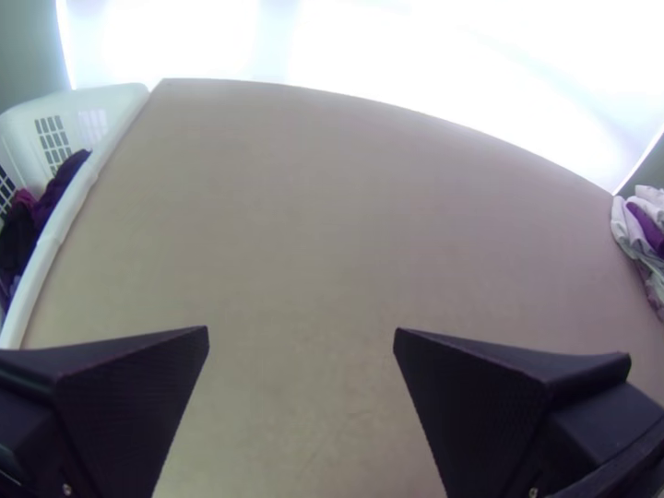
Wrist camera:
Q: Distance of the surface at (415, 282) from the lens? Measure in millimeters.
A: Roughly 306 mm.
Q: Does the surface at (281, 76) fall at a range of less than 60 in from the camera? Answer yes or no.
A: Yes.
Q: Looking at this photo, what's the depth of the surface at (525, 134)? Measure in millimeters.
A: Roughly 745 mm.
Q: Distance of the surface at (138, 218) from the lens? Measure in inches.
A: Roughly 11 in.
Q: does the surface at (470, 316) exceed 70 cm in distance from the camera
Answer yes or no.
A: No.
